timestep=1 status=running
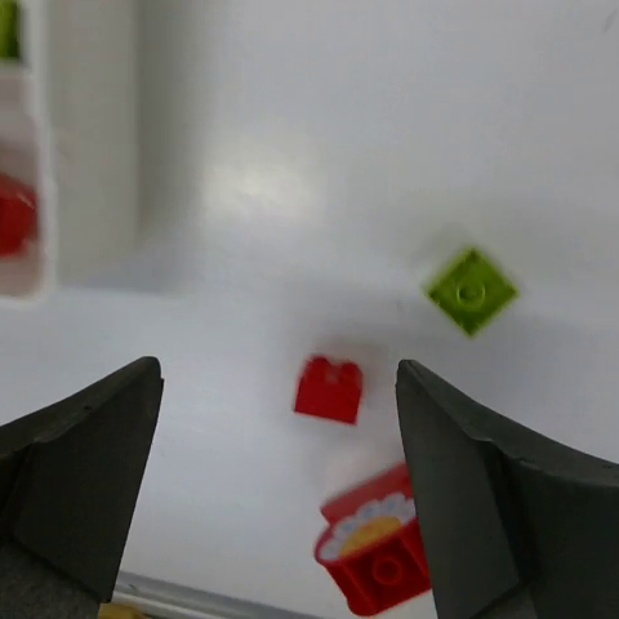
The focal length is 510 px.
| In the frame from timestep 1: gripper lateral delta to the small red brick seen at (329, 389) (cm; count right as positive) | +2.1 |
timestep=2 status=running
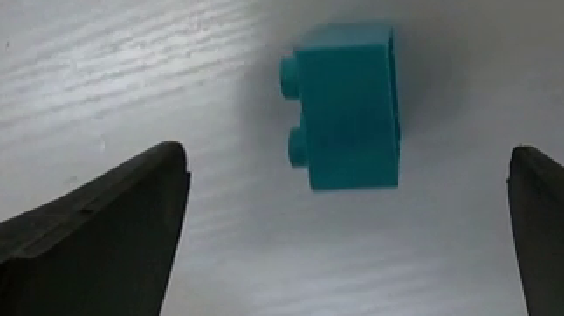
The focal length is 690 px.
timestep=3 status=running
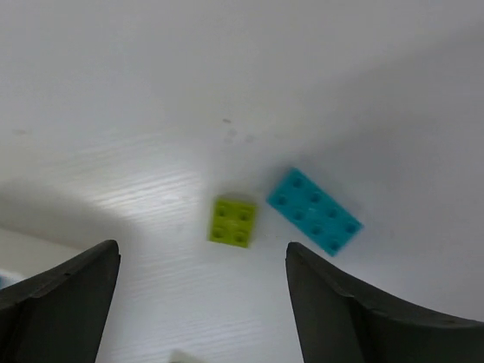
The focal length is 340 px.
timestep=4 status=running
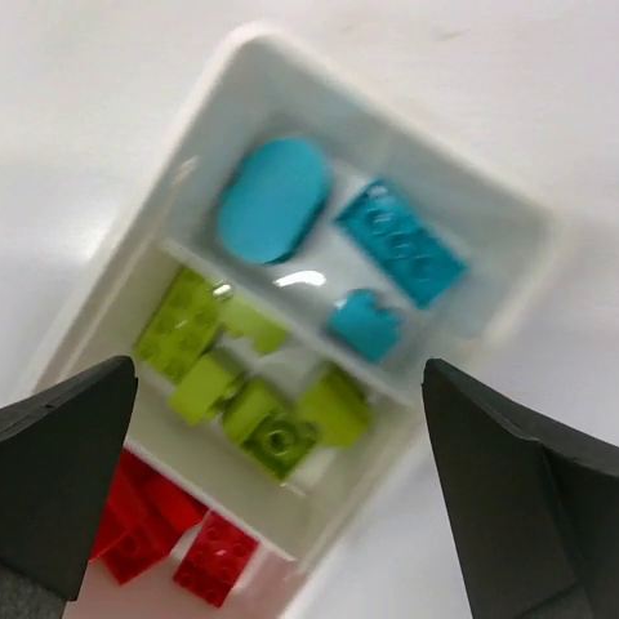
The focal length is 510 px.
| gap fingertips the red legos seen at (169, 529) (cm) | 15.8 |
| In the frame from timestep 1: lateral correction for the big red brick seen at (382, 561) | right |
